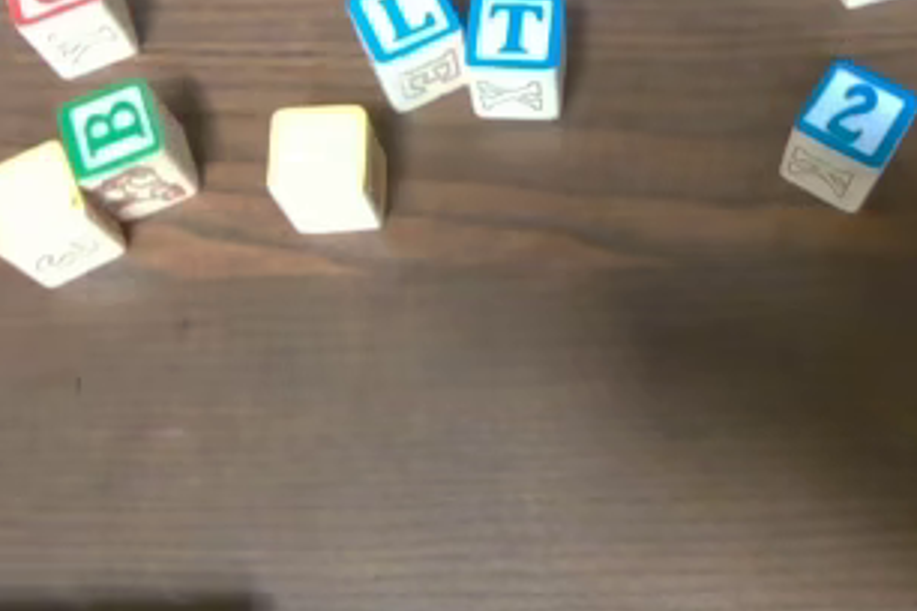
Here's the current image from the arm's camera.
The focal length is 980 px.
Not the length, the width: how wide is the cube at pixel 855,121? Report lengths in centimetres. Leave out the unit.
2.9
